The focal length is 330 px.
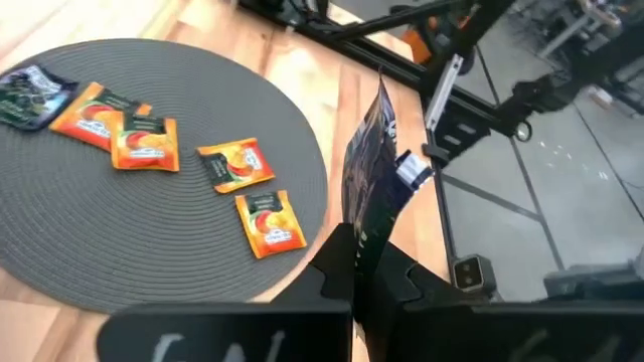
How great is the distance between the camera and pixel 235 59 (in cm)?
50.3

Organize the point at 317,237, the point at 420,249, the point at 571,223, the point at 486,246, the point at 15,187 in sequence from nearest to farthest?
the point at 15,187
the point at 317,237
the point at 420,249
the point at 486,246
the point at 571,223

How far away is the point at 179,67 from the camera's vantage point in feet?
1.46

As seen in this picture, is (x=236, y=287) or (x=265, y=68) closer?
(x=236, y=287)

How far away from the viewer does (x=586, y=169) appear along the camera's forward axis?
3.15 meters

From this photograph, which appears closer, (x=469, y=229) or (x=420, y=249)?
(x=420, y=249)

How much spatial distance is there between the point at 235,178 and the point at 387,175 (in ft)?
1.09

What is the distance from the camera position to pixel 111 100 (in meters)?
0.37

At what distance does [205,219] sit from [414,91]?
0.54 m

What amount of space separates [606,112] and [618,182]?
141.6cm

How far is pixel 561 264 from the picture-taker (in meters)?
2.12

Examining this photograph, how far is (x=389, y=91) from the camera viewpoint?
2.170 ft

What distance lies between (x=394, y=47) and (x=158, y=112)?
1.916 feet

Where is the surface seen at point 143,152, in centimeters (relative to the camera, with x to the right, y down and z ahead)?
(-19.5, -3.4, 34.9)

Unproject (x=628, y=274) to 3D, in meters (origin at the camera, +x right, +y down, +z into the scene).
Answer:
(0.949, 0.281, 1.009)

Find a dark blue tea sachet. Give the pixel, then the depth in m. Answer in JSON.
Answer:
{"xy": [371, 172], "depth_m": 0.089}

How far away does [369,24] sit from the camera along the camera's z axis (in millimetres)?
608

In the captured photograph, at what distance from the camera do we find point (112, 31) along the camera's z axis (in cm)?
42.5
